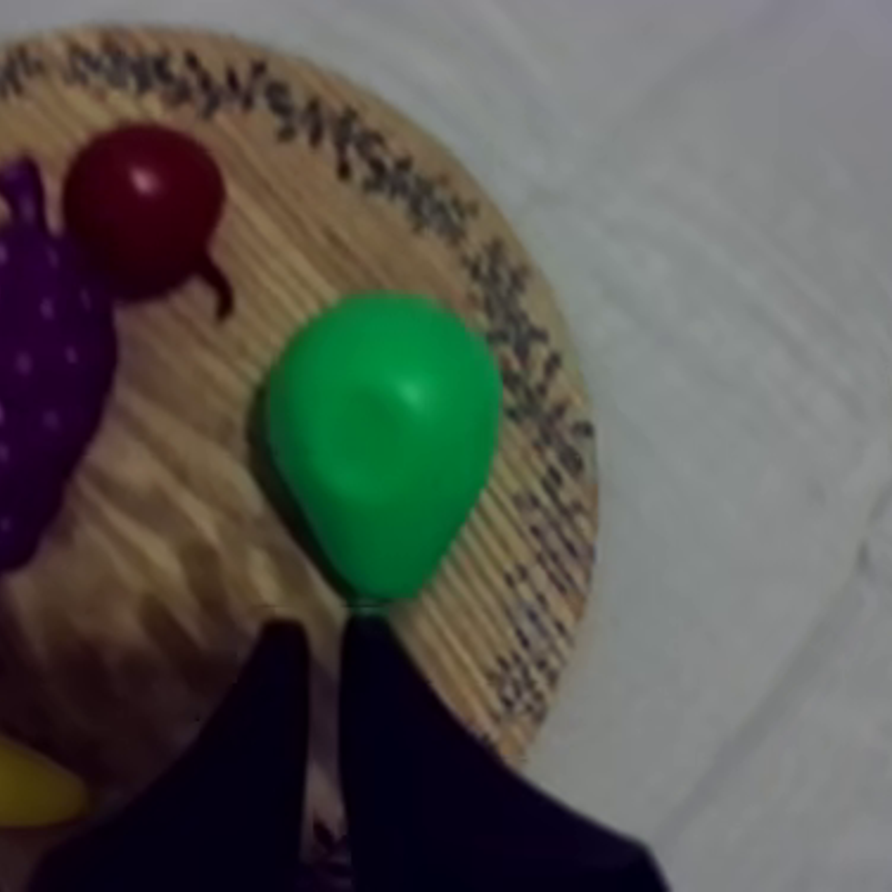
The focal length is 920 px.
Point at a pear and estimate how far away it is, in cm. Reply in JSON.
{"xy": [383, 392], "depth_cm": 23.8}
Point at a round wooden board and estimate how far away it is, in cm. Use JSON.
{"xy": [93, 660], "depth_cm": 28.0}
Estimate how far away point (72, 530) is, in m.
0.288
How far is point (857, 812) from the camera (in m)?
0.281
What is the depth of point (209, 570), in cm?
29.0
